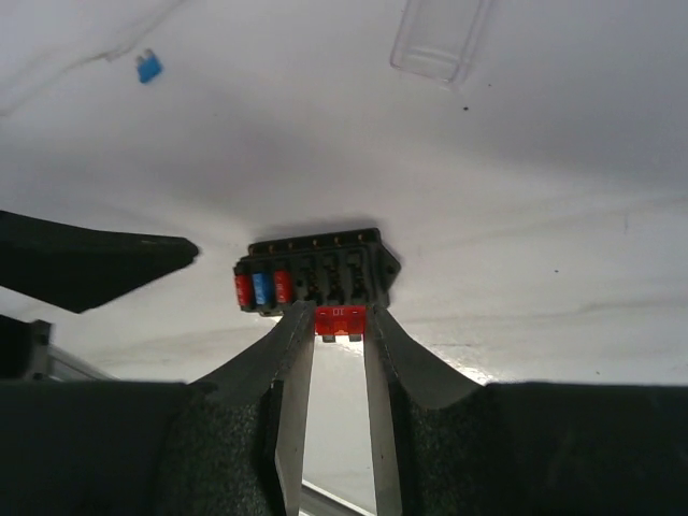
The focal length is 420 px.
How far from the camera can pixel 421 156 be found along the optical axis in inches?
9.67

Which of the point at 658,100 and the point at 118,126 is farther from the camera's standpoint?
the point at 118,126

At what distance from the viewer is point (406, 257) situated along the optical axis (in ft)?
0.854

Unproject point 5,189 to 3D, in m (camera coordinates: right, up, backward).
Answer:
(-0.322, 0.067, -0.394)

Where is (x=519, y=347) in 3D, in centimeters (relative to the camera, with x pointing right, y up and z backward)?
(10.1, -5.1, -24.6)

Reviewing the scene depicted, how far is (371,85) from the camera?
248mm

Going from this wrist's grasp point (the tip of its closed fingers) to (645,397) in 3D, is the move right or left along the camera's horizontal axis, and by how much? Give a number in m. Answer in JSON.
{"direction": "right", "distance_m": 0.030}

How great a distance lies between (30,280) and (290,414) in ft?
0.547

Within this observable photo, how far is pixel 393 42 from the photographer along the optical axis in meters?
0.239

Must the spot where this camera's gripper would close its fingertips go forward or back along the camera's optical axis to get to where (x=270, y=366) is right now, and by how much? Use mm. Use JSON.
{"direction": "back", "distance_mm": 62}

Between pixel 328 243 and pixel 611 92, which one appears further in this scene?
pixel 328 243

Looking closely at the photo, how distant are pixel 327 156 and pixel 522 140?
4.50 inches

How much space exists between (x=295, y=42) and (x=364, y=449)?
27.7cm

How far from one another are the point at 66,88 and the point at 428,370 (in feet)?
1.271

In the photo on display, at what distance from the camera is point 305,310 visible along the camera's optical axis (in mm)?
131

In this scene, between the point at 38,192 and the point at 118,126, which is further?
the point at 38,192

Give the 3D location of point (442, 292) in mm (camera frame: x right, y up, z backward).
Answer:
(58, -20, -257)

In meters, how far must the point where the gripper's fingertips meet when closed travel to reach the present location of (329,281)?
0.103

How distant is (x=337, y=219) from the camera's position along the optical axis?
0.893 feet

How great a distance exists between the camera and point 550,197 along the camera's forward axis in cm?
22.6

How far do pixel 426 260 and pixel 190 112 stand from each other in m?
0.195

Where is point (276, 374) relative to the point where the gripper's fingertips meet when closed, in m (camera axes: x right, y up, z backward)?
(-0.008, -0.004, 0.066)

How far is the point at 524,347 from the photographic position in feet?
0.806

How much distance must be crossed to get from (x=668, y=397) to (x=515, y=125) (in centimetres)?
21.8

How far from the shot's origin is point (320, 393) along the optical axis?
0.304 meters

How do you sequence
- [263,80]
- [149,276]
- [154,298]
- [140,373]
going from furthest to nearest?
[140,373]
[154,298]
[263,80]
[149,276]

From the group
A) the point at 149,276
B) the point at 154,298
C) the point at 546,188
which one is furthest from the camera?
the point at 154,298
